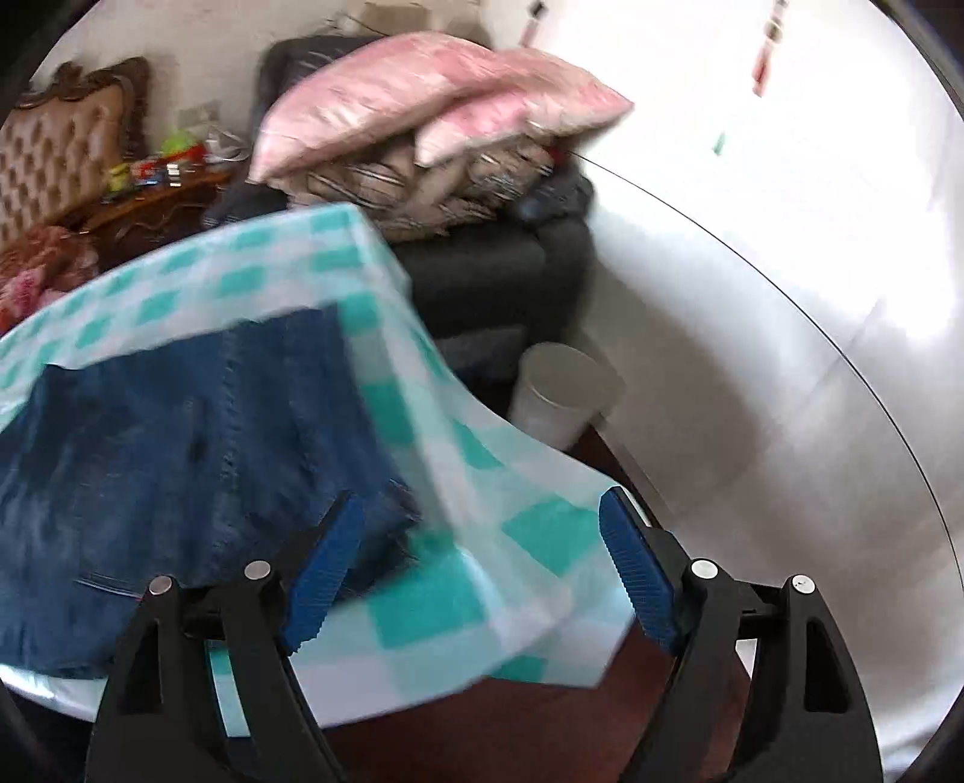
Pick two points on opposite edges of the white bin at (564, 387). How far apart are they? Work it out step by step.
Physical span: about 21.3 cm
Edges: (519, 372), (593, 415)
Apparent span = sqrt((593 - 519)^2 + (415 - 372)^2) = 86 px
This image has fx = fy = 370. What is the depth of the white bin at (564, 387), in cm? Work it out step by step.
Distance = focal length * physical span / apparent span = 370 * 21.3 / 86 = 91.6 cm
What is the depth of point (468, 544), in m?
0.189
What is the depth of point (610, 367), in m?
0.948
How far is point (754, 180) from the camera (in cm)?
44.6
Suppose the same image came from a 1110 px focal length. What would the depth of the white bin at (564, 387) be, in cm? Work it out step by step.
Distance = focal length * physical span / apparent span = 1110 * 21.3 / 86 = 274.9 cm
